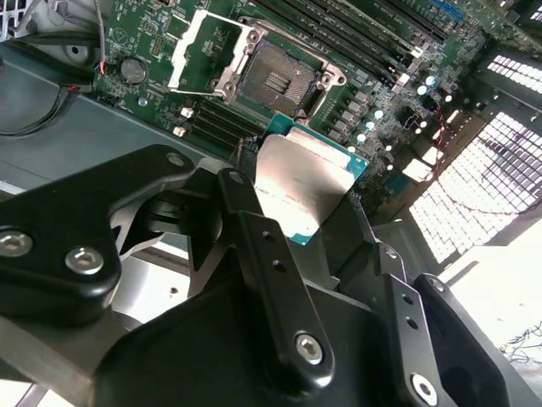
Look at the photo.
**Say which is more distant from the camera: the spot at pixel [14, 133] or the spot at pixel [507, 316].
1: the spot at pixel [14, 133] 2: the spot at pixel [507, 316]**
2

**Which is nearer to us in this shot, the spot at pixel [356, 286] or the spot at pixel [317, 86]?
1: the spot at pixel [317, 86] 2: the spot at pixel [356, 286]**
2

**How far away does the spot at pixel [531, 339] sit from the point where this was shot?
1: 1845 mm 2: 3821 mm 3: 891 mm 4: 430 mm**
1

